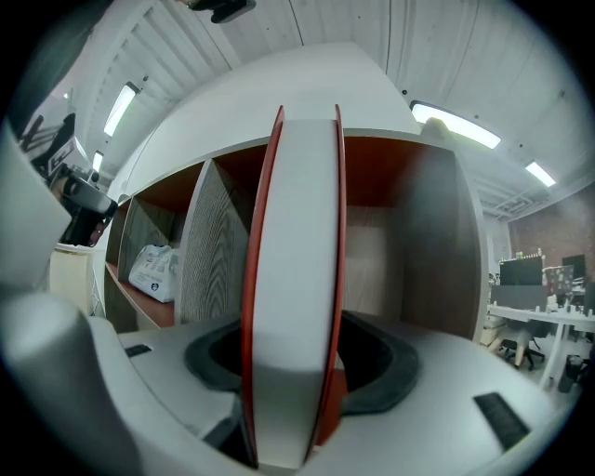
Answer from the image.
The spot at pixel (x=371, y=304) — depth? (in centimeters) The depth is 18.3 centimeters.
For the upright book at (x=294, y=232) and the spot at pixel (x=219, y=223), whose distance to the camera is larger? The spot at pixel (x=219, y=223), it's more distant.
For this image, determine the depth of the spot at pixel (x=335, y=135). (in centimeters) Roughly 6.1 centimeters.
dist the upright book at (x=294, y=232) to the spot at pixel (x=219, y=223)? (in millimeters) 138 millimeters or so.
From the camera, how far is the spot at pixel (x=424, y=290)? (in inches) Maybe 4.9 inches.
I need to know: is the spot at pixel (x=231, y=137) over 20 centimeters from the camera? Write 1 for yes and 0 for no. 1
